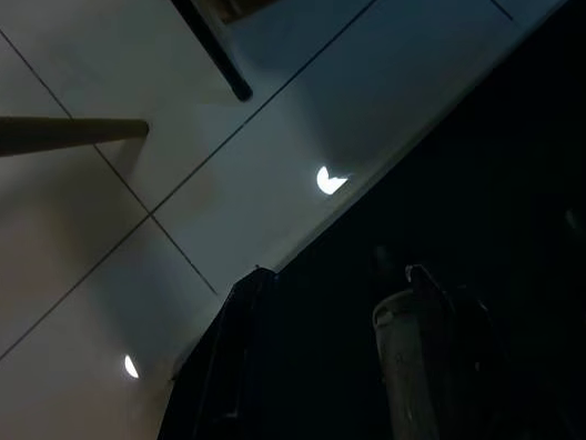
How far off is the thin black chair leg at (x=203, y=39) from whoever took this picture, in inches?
23.7 in.

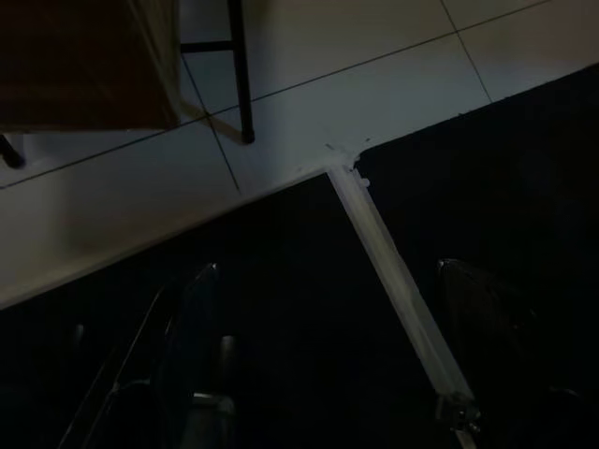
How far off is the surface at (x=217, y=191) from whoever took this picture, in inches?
29.4 in.

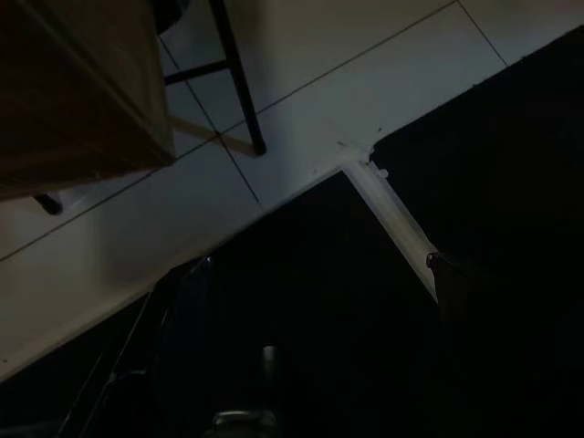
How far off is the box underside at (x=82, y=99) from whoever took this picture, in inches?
7.0 in.

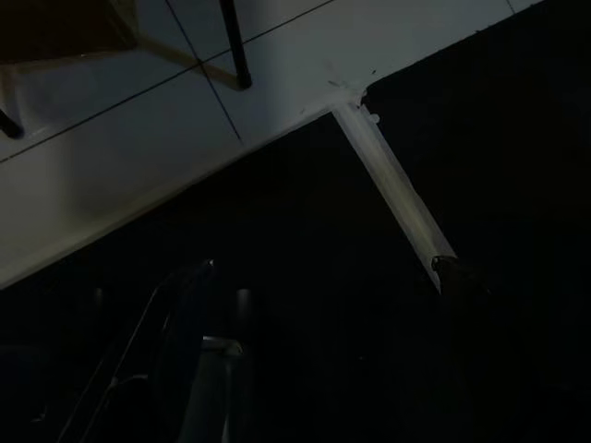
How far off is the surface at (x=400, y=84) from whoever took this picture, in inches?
28.2 in.

